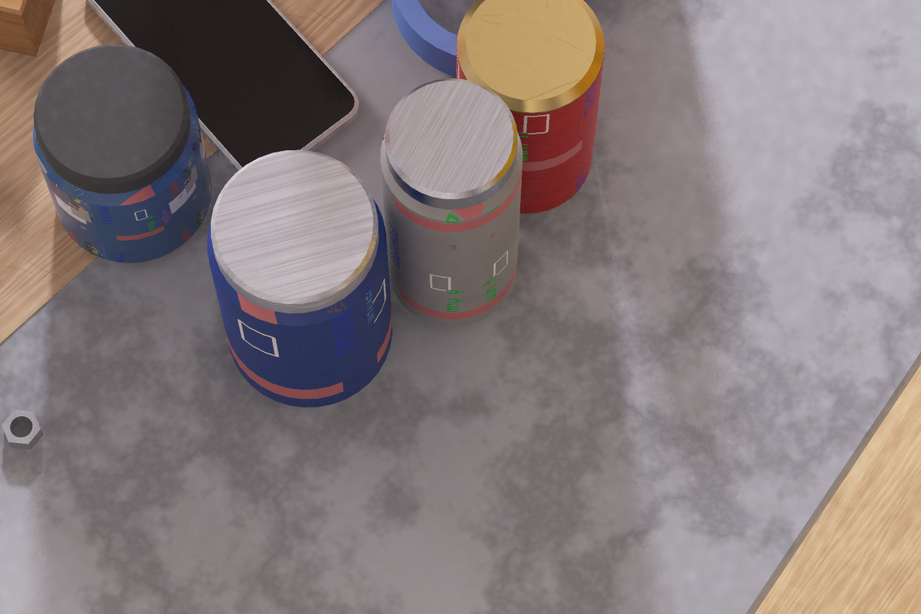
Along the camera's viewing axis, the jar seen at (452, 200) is one hundred ten centimetres out.
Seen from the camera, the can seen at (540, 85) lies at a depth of one hundred fifteen centimetres.
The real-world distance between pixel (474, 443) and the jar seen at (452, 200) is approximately sixteen centimetres.
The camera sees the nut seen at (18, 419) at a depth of one hundred twenty-two centimetres.
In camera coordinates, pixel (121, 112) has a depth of one hundred eighteen centimetres.
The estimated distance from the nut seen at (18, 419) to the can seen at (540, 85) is twenty-nine centimetres.
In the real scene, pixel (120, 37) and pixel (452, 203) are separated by twenty-six centimetres, point to point.
